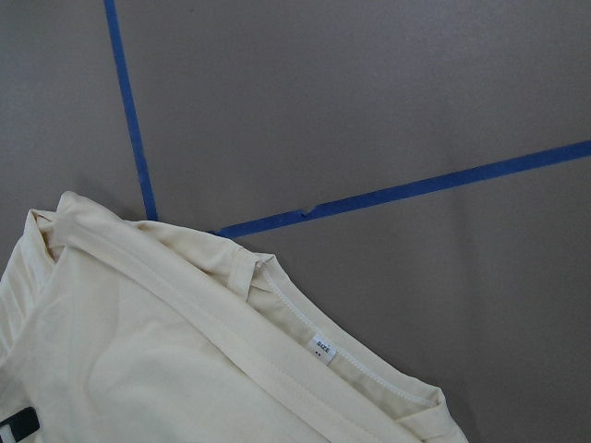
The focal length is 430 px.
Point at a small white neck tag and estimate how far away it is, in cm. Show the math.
Position in the image: (319, 346)
Opposite edges: (310, 340), (332, 357)
Size in the image = √((332 − 310)² + (357 − 340)²) = 28 px
Actual size ≈ 2.0 cm
Distance from the camera = focal length × actual size / size in the image = 430 × 2.0 / 28 = 30.7 cm
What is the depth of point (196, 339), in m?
0.339
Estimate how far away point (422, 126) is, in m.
0.296
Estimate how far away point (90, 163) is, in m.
0.370
